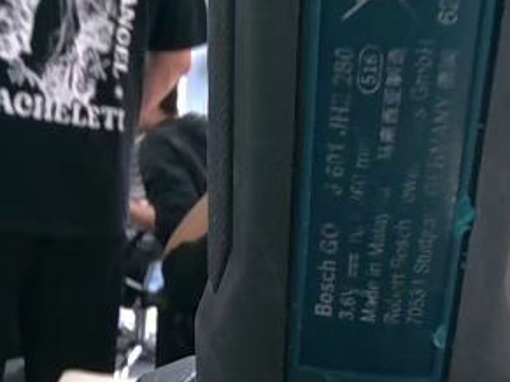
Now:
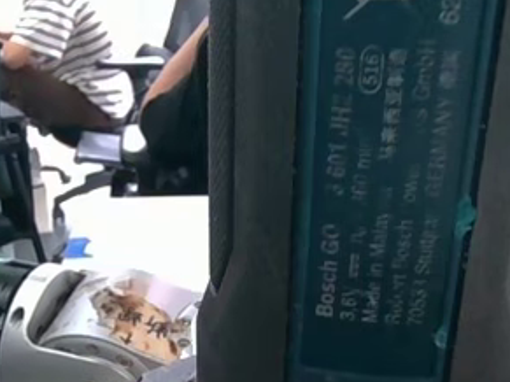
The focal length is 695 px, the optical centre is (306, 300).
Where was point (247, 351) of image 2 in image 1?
on the gripper
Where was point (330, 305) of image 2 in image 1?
moved
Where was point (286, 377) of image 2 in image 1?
on the gripper
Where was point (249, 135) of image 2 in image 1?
on the gripper
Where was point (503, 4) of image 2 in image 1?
on the gripper
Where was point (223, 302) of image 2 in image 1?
on the gripper
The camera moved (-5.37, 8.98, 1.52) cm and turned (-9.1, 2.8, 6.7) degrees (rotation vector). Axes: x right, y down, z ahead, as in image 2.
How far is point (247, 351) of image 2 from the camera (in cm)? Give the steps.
In image 1: it moves with the camera, so can't triangulate
Estimated depth ≈ 6.7 cm
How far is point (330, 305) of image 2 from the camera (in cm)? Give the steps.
In image 1: it moved, so can't triangulate
Estimated depth ≈ 6.3 cm
